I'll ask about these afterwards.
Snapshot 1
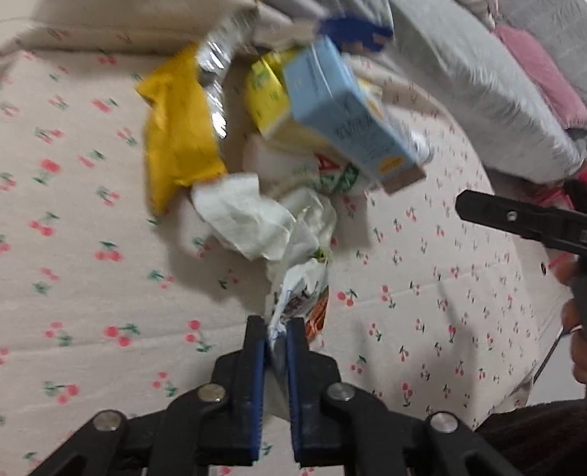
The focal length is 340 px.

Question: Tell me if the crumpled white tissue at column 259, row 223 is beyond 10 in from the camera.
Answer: Nope.

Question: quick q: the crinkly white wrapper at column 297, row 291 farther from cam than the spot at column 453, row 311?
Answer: Nope.

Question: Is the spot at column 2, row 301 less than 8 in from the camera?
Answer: Yep.

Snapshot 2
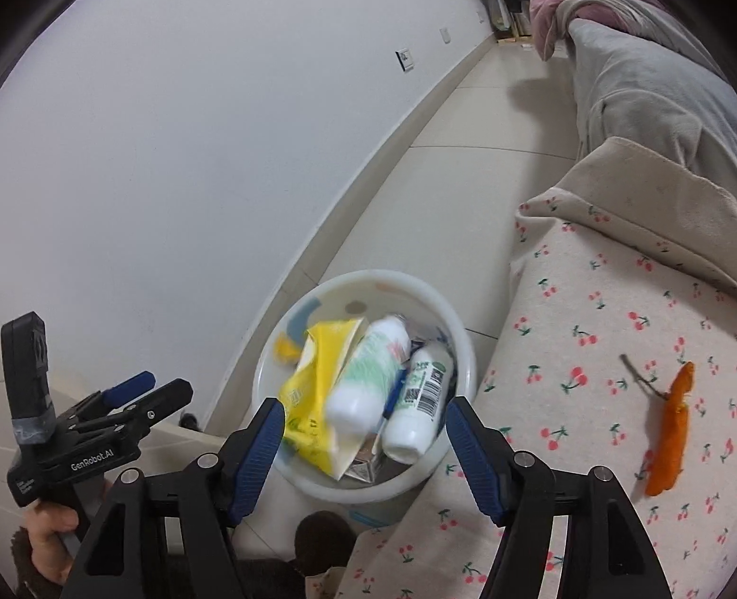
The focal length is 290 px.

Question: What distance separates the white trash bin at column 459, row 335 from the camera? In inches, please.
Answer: 7.3

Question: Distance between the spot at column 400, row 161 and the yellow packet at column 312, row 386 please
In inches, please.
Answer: 33.8

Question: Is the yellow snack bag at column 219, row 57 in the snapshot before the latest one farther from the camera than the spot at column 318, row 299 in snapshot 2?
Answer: Nope.

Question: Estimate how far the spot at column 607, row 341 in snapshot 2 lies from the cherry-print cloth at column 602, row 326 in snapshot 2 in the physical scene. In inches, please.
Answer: 0.4

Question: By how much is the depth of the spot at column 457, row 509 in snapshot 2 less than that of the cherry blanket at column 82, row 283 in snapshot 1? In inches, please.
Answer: 1.0

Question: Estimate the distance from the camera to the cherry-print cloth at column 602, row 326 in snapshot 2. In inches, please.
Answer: 5.5

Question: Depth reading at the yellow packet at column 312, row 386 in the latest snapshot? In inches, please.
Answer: 8.1

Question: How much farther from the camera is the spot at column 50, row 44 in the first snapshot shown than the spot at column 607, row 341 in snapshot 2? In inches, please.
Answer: 1.6

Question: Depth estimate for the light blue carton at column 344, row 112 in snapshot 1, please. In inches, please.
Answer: 6.4

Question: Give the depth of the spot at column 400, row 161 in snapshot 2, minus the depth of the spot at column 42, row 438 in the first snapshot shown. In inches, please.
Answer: 30.3

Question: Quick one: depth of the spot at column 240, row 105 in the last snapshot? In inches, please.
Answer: 18.0

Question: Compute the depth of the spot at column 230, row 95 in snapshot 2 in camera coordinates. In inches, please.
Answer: 17.0

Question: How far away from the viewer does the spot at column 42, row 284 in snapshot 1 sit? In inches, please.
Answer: 5.4

